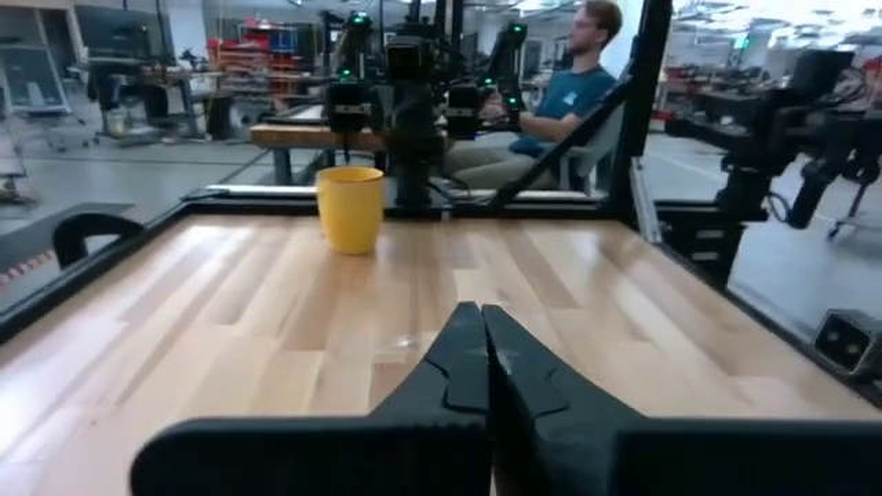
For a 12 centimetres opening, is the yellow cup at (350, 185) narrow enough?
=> yes
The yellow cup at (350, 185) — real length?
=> ~12.5 centimetres
